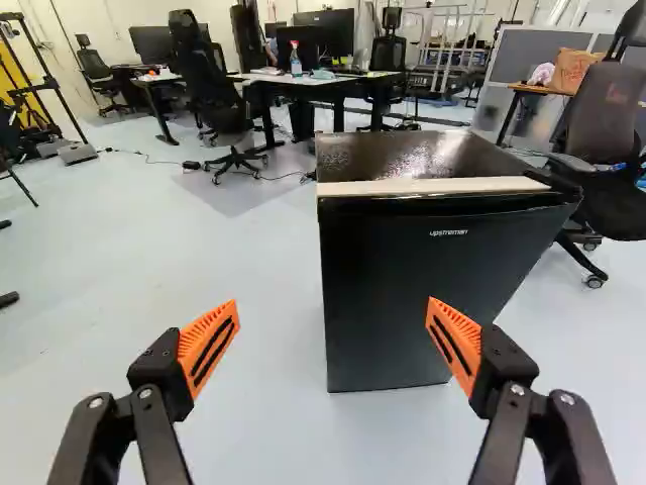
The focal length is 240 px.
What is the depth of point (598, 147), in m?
1.129
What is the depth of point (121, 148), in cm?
310.6
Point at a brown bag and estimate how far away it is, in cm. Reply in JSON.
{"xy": [574, 71], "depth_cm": 192.6}
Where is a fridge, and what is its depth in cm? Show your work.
Position in the image: (404, 293)
Endpoints: (321, 262), (545, 251)
Span in the image = √((545 - 321)² + (262 - 251)²) = 224 px
Actual span ≈ 46.2 cm
Depth = focal length × actual span / span in the image = 240 × 46.2 / 224 = 49.5 cm
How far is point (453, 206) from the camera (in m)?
0.417
